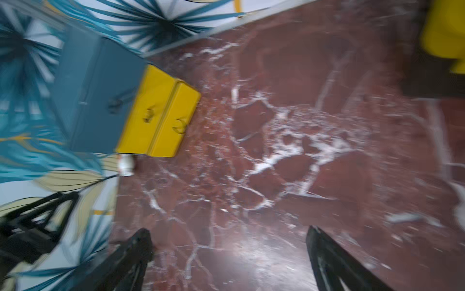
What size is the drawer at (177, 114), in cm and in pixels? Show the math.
Physical span ≈ 17.9 cm
Edges: (160, 156), (189, 86)
Span in the image = √((189 - 160)² + (156 - 86)²) = 76 px
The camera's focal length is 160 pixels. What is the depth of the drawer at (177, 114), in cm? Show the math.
Depth = focal length · physical span / span in the image = 160 · 17.9 / 76 = 37.7 cm
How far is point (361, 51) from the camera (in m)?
0.264
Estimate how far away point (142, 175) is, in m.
0.529
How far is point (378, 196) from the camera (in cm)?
23.6
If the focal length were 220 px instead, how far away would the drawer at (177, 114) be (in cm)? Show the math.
Depth = focal length · physical span / span in the image = 220 · 17.9 / 76 = 51.8 cm
